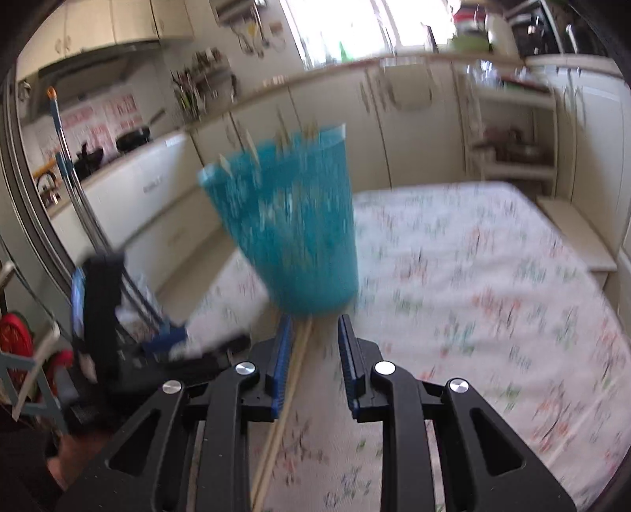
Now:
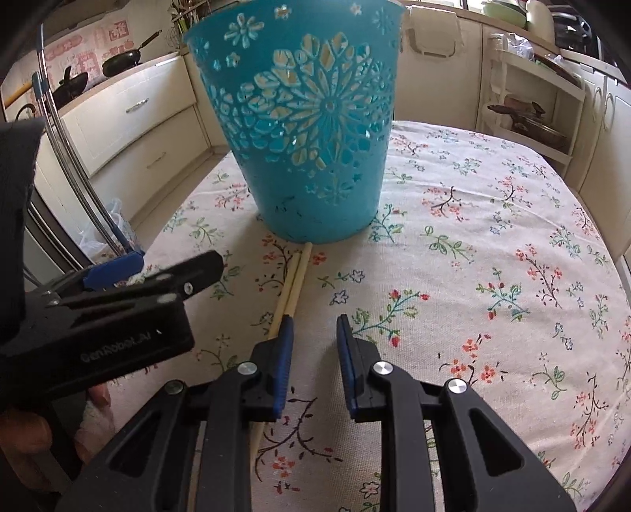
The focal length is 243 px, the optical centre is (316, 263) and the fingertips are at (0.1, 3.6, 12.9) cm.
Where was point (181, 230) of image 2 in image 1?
[212, 311]
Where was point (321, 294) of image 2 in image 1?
[317, 355]
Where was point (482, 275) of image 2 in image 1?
[439, 323]
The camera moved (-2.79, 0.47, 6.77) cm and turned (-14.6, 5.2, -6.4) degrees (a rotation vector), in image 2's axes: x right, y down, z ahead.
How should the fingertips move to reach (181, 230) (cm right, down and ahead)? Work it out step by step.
In image 1: (212, 311)
Lens distortion: too large to triangulate
Depth by eye: about 20.6 cm
Right of the camera: about -12.9 cm
Down from the camera: about -3.2 cm
Offset = (right, down, depth) - fingertips = (-12.9, -3.2, 20.6) - (0.1, 3.6, 12.9) = (-13.0, -6.8, 7.7) cm
Between the fingers? no
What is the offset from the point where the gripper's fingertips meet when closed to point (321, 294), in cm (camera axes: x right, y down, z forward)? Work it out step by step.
In image 1: (317, 355)
Lens distortion: small
With the camera's turn undone = (317, 355) rotated by (14.6, -5.2, 6.4) degrees = (289, 288)
Parallax in x = 289 - 321 = -32 px
Pixels from centre = 289 - 316 = -27 px
Depth = (focal length * move right - pixels from centre * move ahead) / parallax = (243 * (-2.79) - (-27) * 6.77) / (-32) = (-677.97 - (-182.79)) / (-32) = -495.18 / (-32) = 15.5 cm
Right of the camera = (x - centre x) * depth / focal length = (321 - 316) * 15.5 / 243 = 0.3 cm
Down from the camera = (y - centre y) * depth / focal length = (294 - 263) * 15.5 / 243 = 2.0 cm
Offset = (right, down, depth) - fingertips = (0.3, 2.0, 15.5) - (0.1, 3.6, 12.9) = (0.2, -1.6, 2.6) cm
Between the fingers? no
